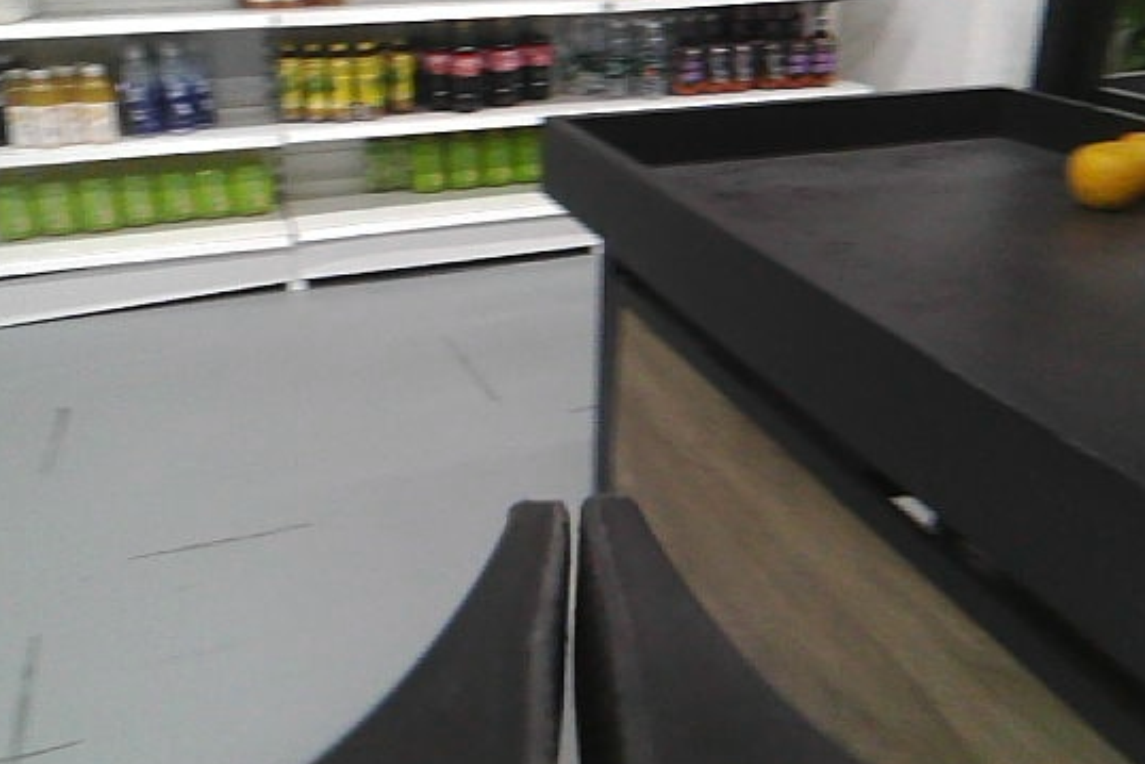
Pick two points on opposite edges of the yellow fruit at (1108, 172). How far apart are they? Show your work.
True span ~ 7.8 cm
Edges: (1108, 141), (1108, 209)
Span in pixels = 209 - 141 = 68 px
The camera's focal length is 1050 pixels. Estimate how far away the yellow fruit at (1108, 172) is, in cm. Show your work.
Depth = focal length * true span / span in pixels = 1050 * 7.8 / 68 = 120.4 cm
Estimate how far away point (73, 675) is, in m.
1.497
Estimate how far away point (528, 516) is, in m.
0.113
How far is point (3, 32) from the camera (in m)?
2.538
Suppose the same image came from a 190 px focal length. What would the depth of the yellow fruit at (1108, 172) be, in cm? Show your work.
Depth = focal length * true span / span in pixels = 190 * 7.8 / 68 = 21.8 cm
